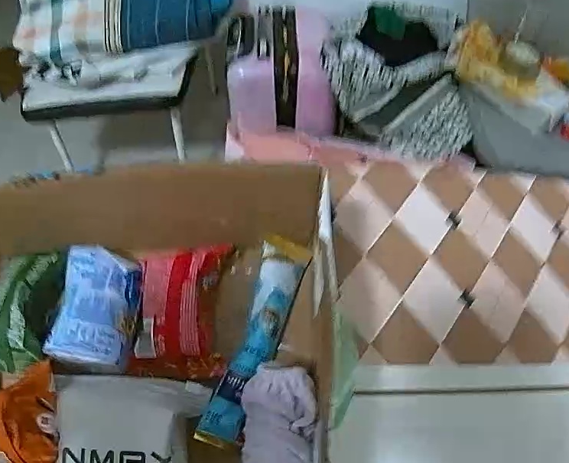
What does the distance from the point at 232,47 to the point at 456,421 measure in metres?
0.927

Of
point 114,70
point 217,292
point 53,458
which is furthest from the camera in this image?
point 114,70

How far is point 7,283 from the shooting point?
368 millimetres

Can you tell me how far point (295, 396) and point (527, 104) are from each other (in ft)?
2.984

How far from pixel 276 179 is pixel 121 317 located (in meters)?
0.168

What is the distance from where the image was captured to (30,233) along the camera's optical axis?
1.323 ft

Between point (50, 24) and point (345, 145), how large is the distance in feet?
2.542

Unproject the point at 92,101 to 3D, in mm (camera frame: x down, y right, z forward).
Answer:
(-334, -455, 1047)

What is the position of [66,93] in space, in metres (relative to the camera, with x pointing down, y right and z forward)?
(-0.369, -0.533, 1.056)

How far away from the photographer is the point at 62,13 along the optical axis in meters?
0.963

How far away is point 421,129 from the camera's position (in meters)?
1.012

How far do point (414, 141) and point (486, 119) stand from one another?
177 millimetres

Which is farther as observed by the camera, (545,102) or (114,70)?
(114,70)

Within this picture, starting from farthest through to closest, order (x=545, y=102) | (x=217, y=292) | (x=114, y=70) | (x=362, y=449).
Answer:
(x=114, y=70) > (x=545, y=102) > (x=217, y=292) > (x=362, y=449)

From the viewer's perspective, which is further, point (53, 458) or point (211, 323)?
point (211, 323)

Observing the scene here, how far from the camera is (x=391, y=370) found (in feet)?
1.221

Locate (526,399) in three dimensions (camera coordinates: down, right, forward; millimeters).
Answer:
(138, 213, 354)

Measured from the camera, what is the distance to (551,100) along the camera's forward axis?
91.3 centimetres

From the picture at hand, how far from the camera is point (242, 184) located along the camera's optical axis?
0.360m

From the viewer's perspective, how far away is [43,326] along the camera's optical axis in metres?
0.365

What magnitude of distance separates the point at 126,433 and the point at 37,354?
0.383 feet

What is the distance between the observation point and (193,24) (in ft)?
3.298

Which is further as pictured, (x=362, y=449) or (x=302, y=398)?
(x=362, y=449)
